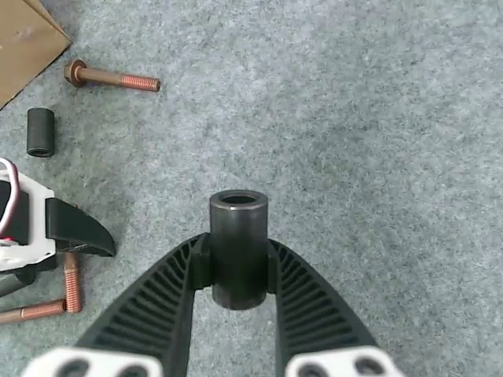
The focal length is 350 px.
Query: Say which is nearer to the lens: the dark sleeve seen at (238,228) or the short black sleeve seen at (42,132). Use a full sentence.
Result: Between the dark sleeve seen at (238,228) and the short black sleeve seen at (42,132), the one more in the foreground is the dark sleeve.
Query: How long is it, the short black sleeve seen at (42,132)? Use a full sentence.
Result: End to end, the short black sleeve seen at (42,132) spans about 3.7 centimetres.
